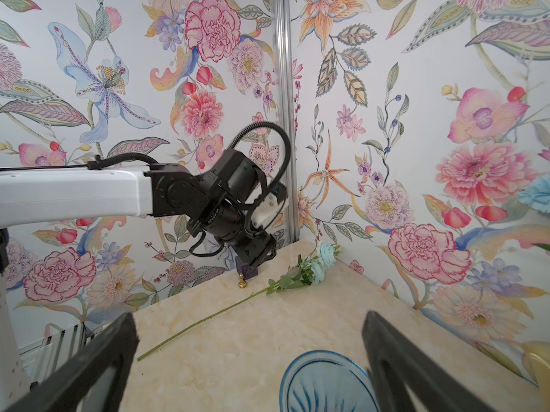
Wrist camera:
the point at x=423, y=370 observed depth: 0.07 m
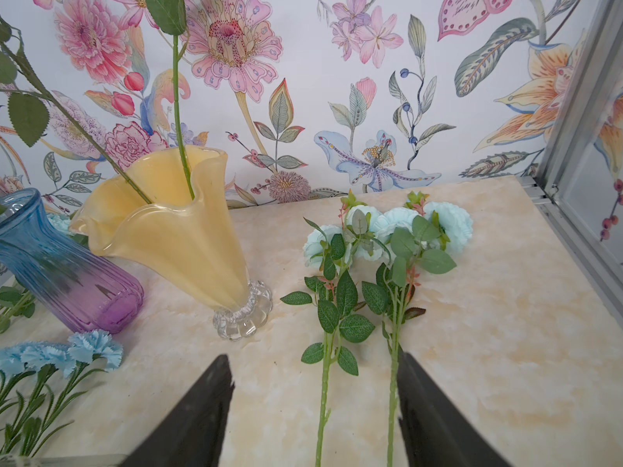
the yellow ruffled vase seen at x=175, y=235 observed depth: 0.23 m
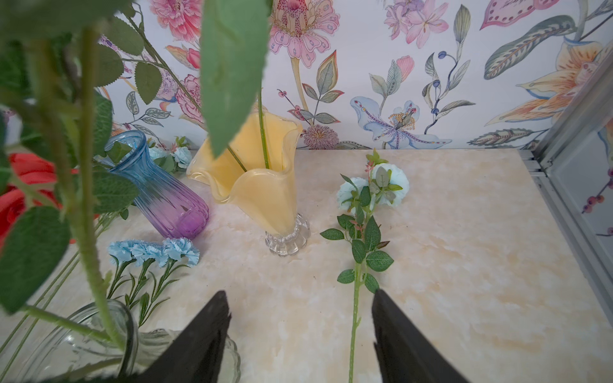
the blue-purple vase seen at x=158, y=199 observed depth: 0.40 m
